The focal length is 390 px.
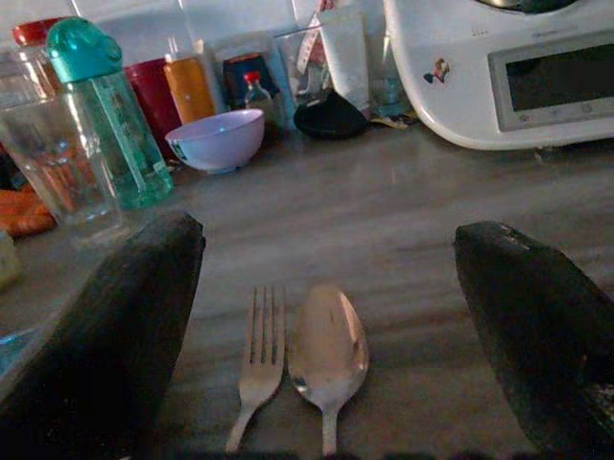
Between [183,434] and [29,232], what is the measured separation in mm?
399

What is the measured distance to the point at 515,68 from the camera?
0.341 metres

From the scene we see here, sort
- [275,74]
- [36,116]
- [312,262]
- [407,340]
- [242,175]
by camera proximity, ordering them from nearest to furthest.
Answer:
1. [407,340]
2. [312,262]
3. [36,116]
4. [242,175]
5. [275,74]

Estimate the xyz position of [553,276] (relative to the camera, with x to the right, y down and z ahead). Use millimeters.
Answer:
(45, 9, 70)

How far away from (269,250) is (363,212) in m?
0.084

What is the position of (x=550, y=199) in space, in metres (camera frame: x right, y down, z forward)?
(0.172, -0.017, 0.271)

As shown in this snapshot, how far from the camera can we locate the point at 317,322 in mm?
203

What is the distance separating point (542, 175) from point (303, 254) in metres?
0.203

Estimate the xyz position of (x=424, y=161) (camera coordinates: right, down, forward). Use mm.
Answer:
(120, -64, 390)

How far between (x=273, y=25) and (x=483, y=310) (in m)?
0.629

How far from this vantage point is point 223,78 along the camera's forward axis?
0.594m

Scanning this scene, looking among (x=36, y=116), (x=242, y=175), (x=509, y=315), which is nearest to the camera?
(x=509, y=315)

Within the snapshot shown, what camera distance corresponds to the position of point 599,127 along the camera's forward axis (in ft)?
1.021

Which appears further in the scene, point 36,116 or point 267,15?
point 267,15

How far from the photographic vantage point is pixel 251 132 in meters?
0.483

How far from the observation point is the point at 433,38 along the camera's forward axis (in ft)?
1.229

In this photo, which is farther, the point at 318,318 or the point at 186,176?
the point at 186,176

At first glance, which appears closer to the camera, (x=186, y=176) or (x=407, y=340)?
(x=407, y=340)

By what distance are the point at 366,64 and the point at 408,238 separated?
0.361 meters

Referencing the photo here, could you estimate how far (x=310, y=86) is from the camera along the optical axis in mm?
577

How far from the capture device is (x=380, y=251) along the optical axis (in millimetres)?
256

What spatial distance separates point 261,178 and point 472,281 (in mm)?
373

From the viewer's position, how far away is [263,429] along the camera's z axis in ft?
0.504
